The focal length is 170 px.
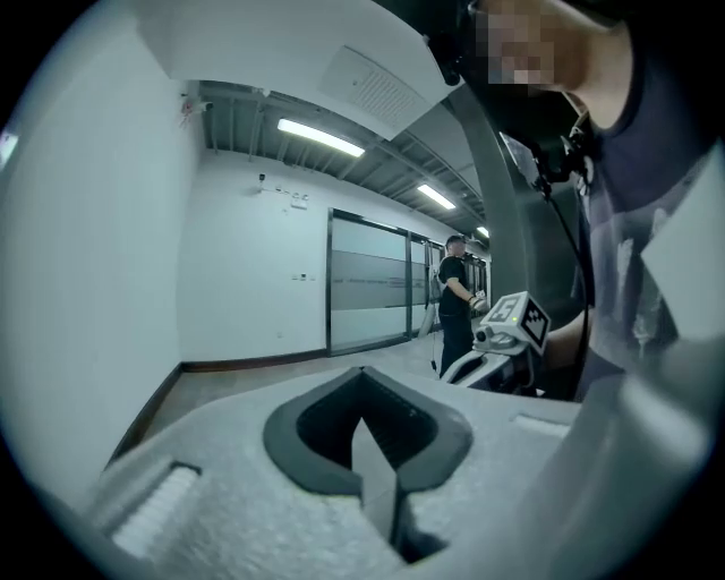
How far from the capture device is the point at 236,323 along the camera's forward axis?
201.1cm

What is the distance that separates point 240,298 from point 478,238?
6304 millimetres

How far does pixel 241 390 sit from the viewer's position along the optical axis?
1468 millimetres

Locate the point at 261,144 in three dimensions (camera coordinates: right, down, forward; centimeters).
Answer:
(-164.8, -225.6, 202.6)

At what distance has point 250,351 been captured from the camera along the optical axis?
2079 millimetres

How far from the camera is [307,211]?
8.839 feet

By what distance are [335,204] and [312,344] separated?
8.280 feet

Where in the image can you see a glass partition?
(368, 279)

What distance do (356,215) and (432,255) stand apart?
2.472m

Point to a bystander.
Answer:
[458,300]

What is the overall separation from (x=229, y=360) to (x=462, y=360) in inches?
107.11

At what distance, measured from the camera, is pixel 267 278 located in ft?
7.577

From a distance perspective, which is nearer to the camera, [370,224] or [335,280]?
[335,280]

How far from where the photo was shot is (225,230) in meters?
1.985

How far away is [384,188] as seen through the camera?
3.437 meters

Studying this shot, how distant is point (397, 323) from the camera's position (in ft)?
12.183

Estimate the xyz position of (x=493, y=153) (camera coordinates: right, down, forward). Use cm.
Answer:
(71.4, -73.0, 66.9)

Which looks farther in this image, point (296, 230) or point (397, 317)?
point (397, 317)
